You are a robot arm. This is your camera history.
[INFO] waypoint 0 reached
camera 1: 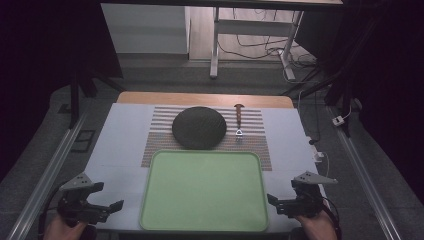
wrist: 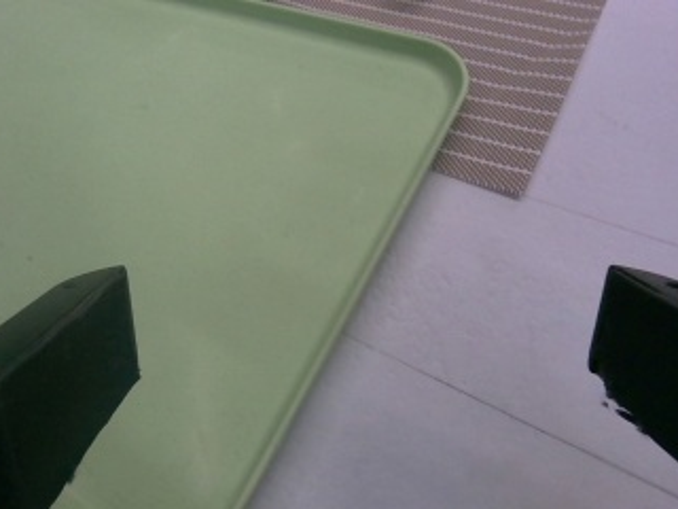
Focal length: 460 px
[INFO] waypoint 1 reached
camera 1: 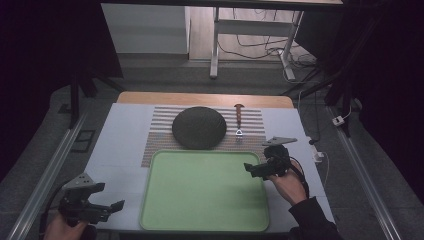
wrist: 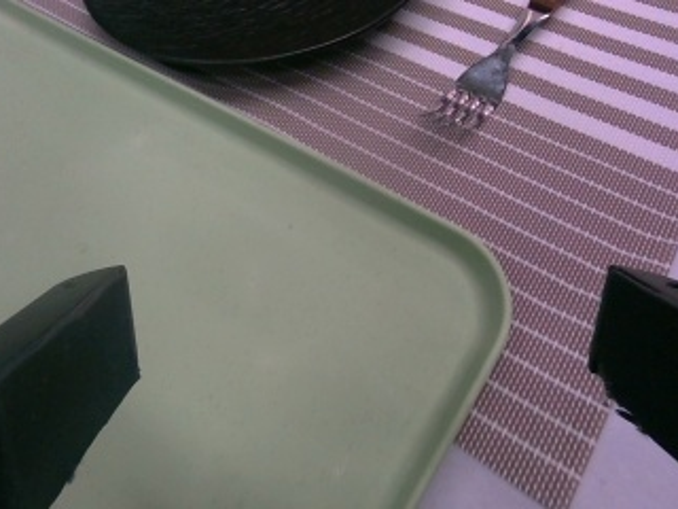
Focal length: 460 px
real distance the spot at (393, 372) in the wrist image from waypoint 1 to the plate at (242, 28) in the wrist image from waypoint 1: 194 mm
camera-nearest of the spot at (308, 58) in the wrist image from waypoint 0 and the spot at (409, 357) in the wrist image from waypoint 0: the spot at (409, 357) in the wrist image from waypoint 0
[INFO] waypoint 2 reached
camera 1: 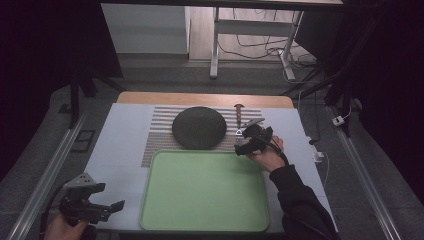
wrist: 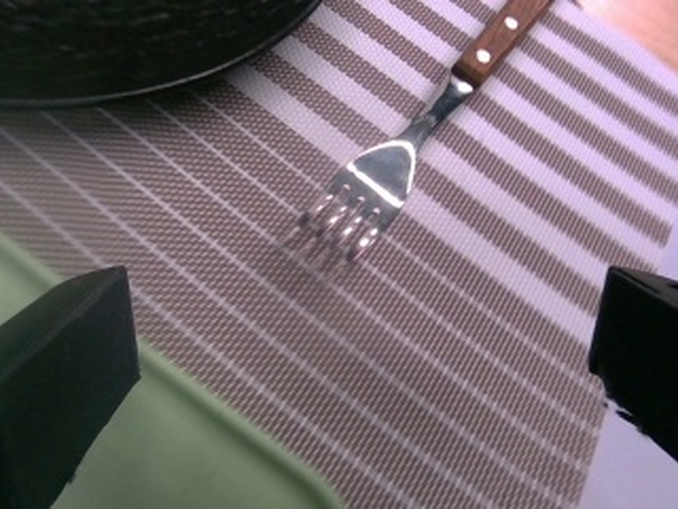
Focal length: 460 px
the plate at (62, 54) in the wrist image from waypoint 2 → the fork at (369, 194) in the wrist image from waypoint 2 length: 104 mm
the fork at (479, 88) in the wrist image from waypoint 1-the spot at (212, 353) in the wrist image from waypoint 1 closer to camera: the spot at (212, 353) in the wrist image from waypoint 1
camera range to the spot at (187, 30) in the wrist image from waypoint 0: 288 mm
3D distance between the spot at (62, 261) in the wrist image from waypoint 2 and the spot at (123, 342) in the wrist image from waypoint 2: 62 mm
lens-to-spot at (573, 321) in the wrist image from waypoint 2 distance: 160 mm
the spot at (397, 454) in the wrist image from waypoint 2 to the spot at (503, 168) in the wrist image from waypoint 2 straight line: 108 mm
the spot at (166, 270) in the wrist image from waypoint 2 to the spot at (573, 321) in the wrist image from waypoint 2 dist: 134 mm
